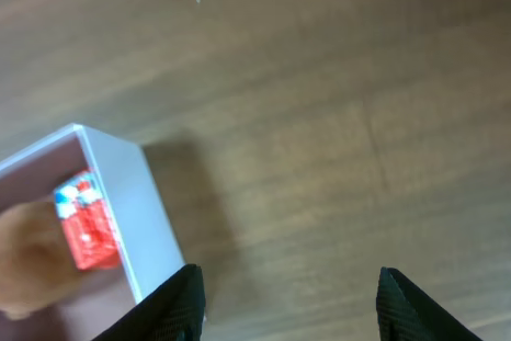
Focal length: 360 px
How far is the fingertip position from the brown plush @ [23, 273]? Tell me briefly.
=> It's 0.31m.
